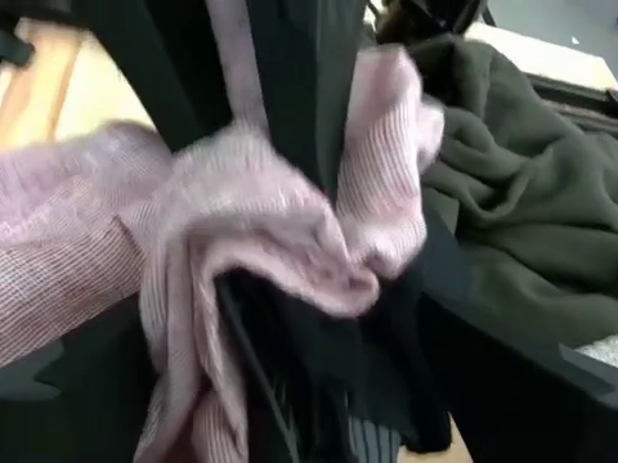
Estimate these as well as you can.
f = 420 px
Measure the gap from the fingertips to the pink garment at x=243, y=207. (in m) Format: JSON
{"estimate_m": 0.049}
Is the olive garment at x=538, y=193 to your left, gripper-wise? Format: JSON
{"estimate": false}
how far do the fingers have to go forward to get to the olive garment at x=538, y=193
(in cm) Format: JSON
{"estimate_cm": 19.9}
